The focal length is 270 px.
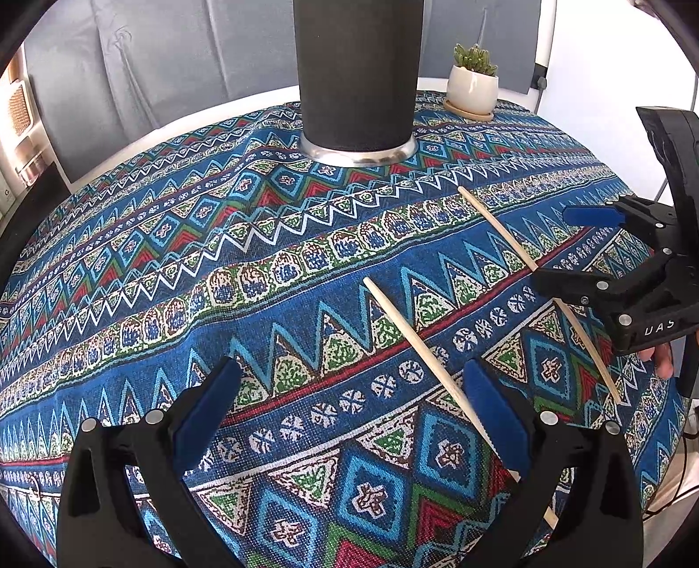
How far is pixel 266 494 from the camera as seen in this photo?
0.083 meters

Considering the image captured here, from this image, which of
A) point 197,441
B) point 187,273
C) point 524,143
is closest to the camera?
point 197,441

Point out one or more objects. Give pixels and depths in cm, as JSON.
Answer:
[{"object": "black cup", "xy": [358, 71], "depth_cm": 15.4}, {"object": "worktop cloth", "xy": [307, 279], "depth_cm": 14.6}]

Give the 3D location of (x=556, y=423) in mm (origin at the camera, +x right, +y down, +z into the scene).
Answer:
(65, 44, 58)

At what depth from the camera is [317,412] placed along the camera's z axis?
0.349 ft

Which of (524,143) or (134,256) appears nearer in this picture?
(134,256)

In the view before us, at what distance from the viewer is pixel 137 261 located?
15.8 cm

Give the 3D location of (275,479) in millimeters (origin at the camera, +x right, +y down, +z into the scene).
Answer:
(-30, 80, 88)

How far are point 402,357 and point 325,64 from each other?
204 millimetres

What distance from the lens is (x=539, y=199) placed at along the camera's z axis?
200mm

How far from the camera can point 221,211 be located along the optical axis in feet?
0.590

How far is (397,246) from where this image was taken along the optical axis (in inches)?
6.29

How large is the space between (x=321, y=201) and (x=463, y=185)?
4.62 inches

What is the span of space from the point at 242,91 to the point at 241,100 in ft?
0.064

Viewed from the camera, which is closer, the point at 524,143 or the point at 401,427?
the point at 401,427

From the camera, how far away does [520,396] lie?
75 millimetres

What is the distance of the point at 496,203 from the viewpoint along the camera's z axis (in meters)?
0.190

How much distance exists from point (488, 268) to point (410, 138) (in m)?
0.158
